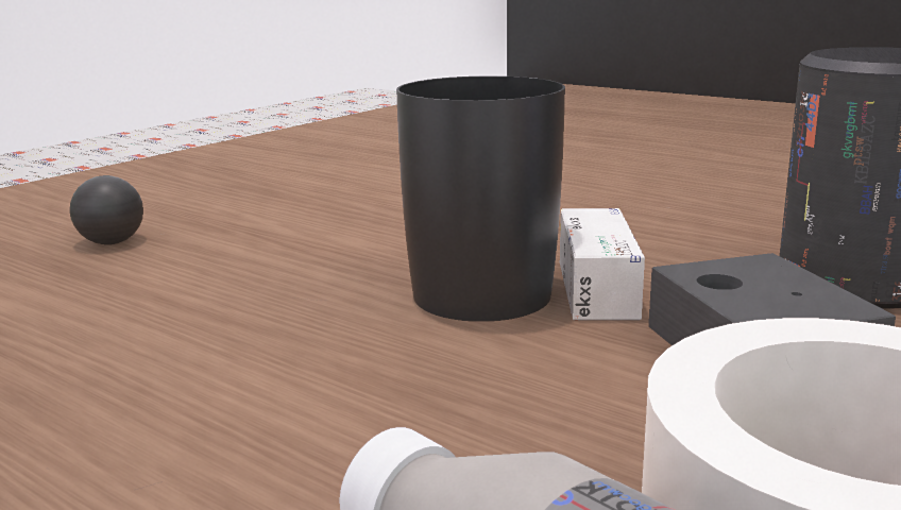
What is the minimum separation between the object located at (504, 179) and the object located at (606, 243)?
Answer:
0.5 cm
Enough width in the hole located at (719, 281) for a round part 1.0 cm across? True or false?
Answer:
true
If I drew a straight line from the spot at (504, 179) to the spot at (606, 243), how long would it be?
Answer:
6.2 cm
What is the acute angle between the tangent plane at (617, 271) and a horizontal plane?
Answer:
90 degrees
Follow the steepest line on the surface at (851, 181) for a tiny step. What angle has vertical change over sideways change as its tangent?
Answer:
90 degrees
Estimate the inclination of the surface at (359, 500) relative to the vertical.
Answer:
18 degrees
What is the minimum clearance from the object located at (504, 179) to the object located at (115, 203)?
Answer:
17.7 cm
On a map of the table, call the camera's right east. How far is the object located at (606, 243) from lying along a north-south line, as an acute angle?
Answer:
3 degrees
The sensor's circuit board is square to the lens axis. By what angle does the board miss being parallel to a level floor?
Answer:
71 degrees
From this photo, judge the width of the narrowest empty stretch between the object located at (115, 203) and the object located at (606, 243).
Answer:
24.0 cm
